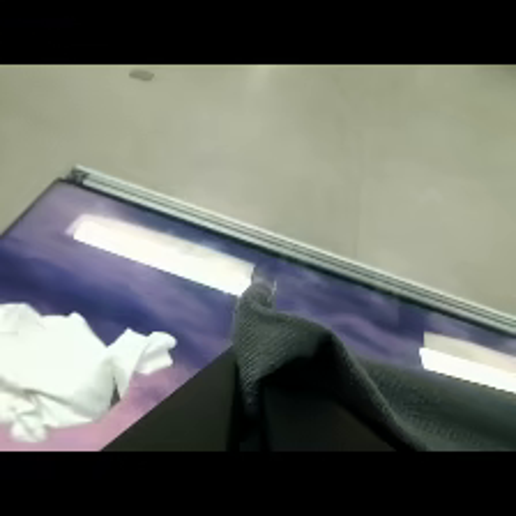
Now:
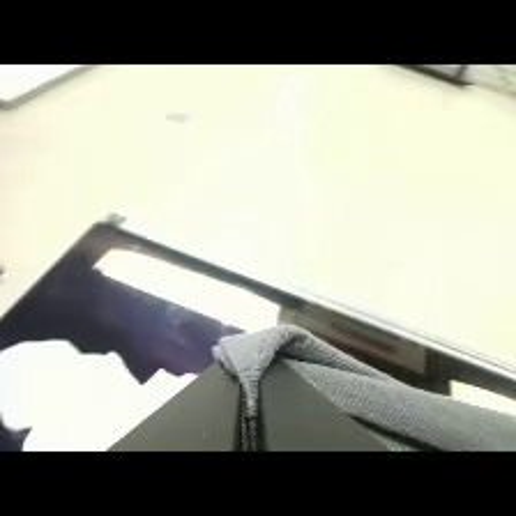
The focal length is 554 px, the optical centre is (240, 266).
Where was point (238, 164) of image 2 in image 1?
[207, 117]
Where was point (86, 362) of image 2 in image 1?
[48, 325]
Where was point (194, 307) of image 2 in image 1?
[163, 265]
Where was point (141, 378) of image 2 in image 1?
[106, 340]
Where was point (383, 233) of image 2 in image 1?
[359, 186]
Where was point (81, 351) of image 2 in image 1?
[41, 313]
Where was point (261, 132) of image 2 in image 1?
[231, 83]
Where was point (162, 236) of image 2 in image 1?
[128, 192]
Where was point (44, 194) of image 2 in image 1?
[0, 150]
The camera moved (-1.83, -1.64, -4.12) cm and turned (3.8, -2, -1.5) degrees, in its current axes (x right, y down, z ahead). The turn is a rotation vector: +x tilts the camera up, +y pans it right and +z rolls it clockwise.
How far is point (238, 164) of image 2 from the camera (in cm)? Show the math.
Match in image 1: (207, 117)
Lens distortion: small
Corrected for the turn = (207, 117) rotated by (-3.8, 2, 1.5) degrees = (230, 155)
Parallax in y = 155 - 164 = -9 px, too small to triangulate
Depth by eye ≈ 144.9 cm
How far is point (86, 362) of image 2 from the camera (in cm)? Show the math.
Match in image 1: (48, 325)
Lens distortion: small
Corrected for the turn = (48, 325) rotated by (-3.8, 2, 1.5) degrees = (66, 357)
Parallax in x = 66 - 86 = -20 px
Pixels from centre = 66 - 240 = -174 px
Depth = (focal length * move right - pixels from centre * move ahead) / parallax = (554 * (-1.83) - (-174) * (-4.12)) / (-20) = (-1013.82 - 716.88) / (-20) = -1730.7 / (-20) = 86.5 cm
